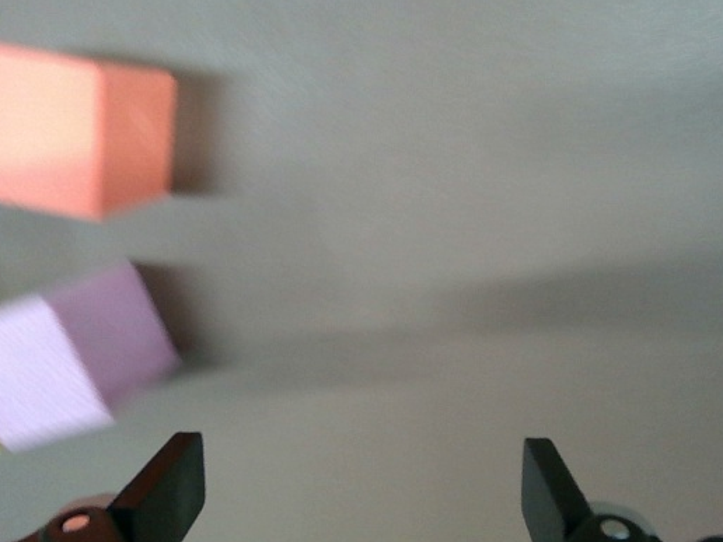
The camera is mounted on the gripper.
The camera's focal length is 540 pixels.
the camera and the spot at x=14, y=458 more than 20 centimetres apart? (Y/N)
Y
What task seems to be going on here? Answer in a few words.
Possibly picking up or arranging blocks
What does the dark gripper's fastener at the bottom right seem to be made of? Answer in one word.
Metal
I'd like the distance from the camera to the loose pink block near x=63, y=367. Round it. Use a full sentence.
The loose pink block near x=63, y=367 sits 24 centimetres from the camera.
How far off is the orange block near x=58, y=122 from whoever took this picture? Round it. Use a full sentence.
The orange block near x=58, y=122 appears at a camera distance of 22 centimetres.
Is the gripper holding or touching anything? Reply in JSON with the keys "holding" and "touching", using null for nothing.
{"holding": null, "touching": null}
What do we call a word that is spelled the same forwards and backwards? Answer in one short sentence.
It is called a palindrome.
